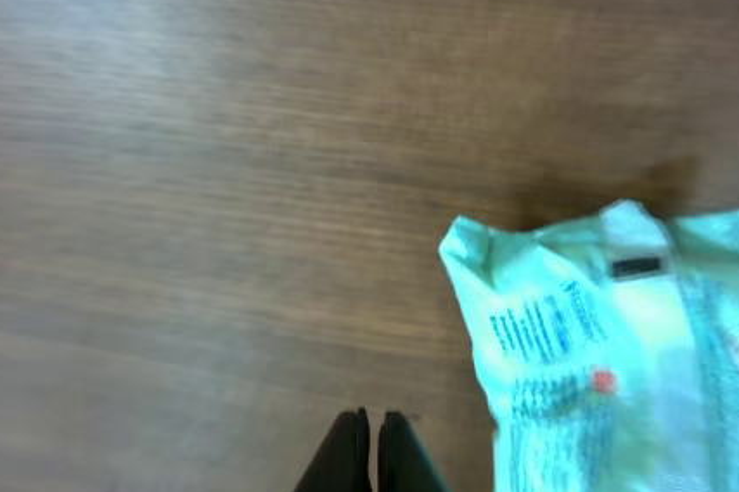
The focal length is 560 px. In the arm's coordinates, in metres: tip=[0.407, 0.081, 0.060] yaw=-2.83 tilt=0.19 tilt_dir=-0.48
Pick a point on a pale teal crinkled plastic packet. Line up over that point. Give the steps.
Pale teal crinkled plastic packet: at (637, 312)
Spot straight below the gripper: (406, 283)
Error right in the image ~ 0.050 m
Error up in the image ~ 0.012 m (measured parallel to the ground, though from here the point appears below the landing spot)
Image right, in the arm's axes = (cos(yaw), sin(yaw)) = (cos(-2.83), sin(-2.83)) = (-0.952, -0.307)
Image up, in the arm's axes = (-sin(yaw), cos(yaw)) = (0.307, -0.952)
Move = error right * image right + error up * image up = 0.050 * (-0.952, -0.307) + 0.012 * (0.307, -0.952) = (-0.044, -0.027) m
Goal = tip + move = (0.407, 0.081) + (-0.044, -0.027) = (0.363, 0.054) m
Length of the move = sqrt((-0.044)**2 + (-0.027)**2) = 0.052 m
Lined up to begin with (within 0.02 m)? 0.052 >= 0.02, so no
